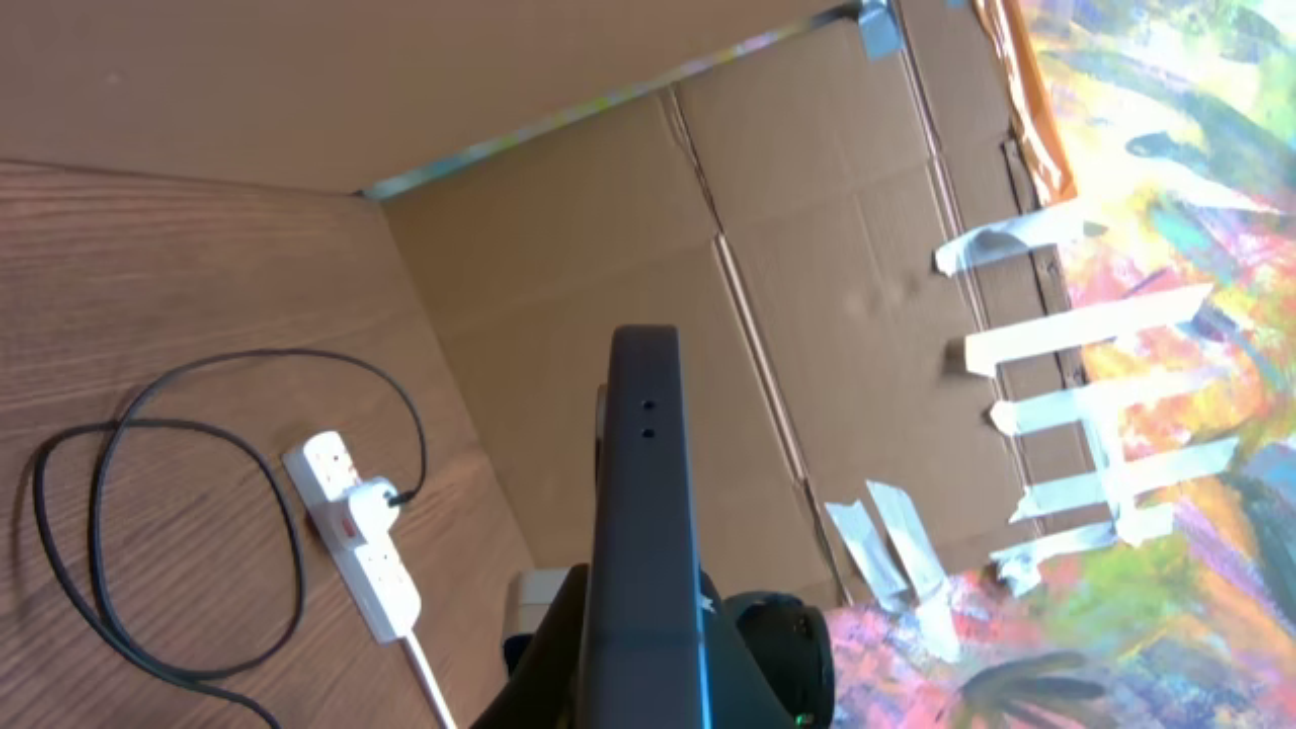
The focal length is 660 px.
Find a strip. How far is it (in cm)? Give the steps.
Location: (1090, 325)
Edge pixels: (966, 358), (1201, 303)
Size in the image = sqrt((1201 - 966)^2 + (358 - 303)^2) = 241 px
True size ≈ 32.7 cm
Distance from the camera = focal length * true size / size in the image = 660 * 32.7 / 241 = 89.6 cm
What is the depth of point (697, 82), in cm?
88.5
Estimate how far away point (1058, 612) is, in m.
0.98
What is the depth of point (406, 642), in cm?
65.7
